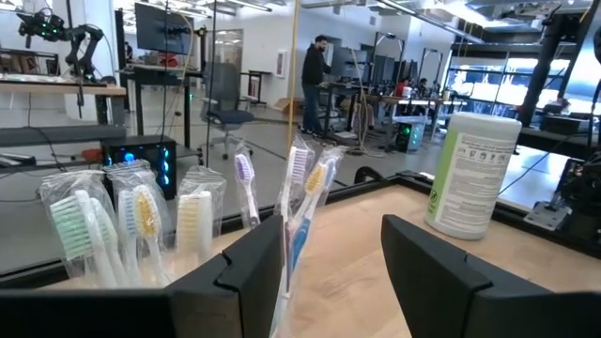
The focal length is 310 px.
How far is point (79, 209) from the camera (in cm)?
14.2
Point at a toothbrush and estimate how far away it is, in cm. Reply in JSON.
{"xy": [71, 210], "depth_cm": 14.1}
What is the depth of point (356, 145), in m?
4.668
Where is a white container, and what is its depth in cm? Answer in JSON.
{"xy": [481, 140], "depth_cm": 48.2}
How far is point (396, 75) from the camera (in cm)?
495.6
